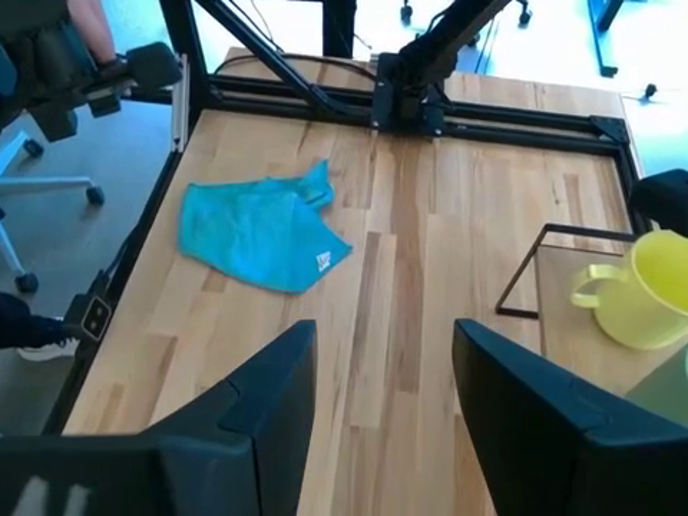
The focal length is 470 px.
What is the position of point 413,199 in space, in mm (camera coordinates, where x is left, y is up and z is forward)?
(-112, 93, 744)

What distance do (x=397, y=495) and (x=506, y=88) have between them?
75.5cm

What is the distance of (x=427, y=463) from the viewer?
530 mm

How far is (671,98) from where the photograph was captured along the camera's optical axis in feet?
7.634

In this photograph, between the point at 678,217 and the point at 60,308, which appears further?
the point at 60,308

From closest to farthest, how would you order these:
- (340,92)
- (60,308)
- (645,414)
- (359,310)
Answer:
(645,414)
(359,310)
(340,92)
(60,308)

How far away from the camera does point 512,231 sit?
718 millimetres

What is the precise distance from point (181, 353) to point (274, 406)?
0.569m

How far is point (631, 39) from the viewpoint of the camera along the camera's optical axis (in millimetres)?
2601

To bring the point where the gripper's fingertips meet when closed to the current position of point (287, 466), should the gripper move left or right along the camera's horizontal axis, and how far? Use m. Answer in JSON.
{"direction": "left", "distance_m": 0.020}

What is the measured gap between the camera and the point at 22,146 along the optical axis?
186.3 centimetres

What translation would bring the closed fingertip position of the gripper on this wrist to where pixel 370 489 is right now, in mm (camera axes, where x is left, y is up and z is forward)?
(-18, -239, 405)

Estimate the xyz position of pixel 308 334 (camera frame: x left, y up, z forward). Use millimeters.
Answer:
(7, -16, 95)

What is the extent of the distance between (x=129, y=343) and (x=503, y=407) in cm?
60.2

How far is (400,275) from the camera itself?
0.666 m

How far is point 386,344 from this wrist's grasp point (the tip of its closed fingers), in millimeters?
509

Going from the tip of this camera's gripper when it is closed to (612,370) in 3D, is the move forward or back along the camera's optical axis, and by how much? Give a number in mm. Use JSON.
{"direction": "forward", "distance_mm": 331}

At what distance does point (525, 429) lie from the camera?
0.072 m

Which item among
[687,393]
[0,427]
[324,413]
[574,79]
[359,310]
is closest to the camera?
[687,393]

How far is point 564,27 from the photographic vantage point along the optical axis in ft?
8.701

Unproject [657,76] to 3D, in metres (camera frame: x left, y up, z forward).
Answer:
(-1.663, 0.963, 2.427)

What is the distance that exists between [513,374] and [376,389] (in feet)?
1.705

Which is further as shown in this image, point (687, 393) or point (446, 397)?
point (446, 397)

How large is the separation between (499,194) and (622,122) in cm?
30.4

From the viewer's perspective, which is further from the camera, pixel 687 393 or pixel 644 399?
pixel 644 399

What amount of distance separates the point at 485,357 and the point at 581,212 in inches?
29.64

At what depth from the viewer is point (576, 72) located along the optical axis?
2.432m
